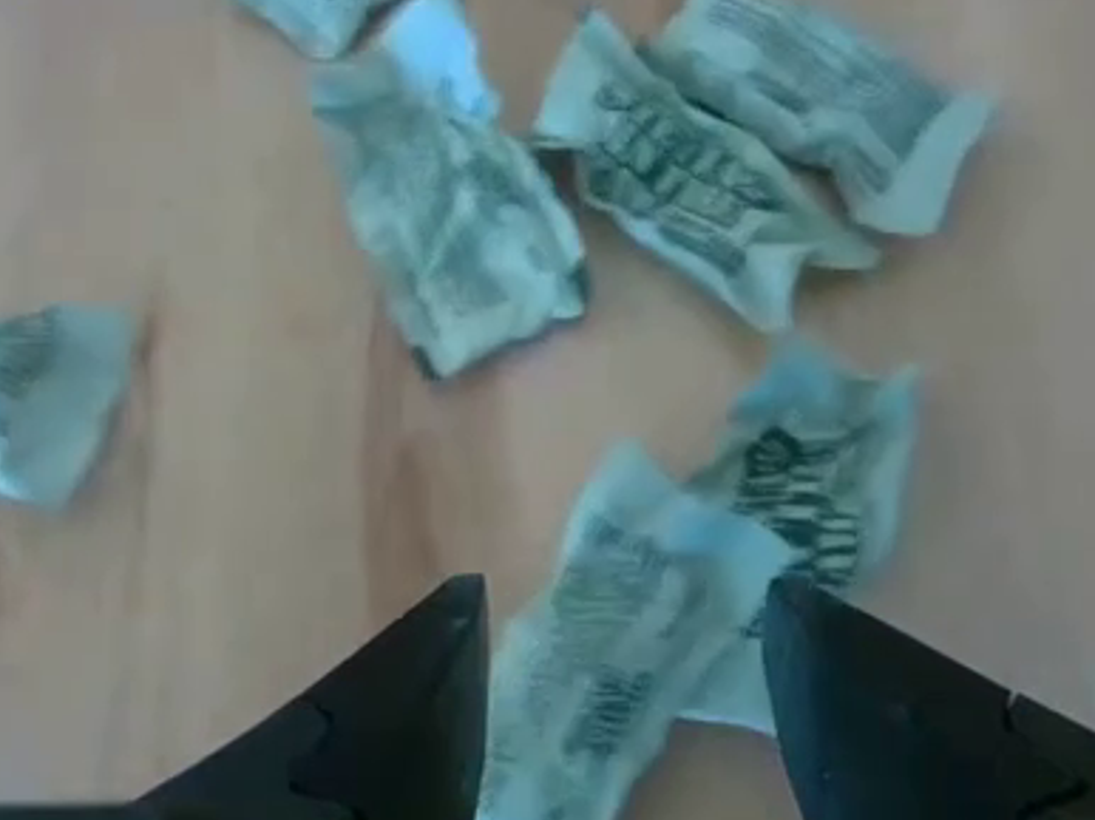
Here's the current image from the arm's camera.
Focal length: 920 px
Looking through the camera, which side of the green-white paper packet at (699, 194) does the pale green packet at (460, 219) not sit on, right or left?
right
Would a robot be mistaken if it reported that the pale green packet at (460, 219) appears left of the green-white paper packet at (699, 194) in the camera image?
no
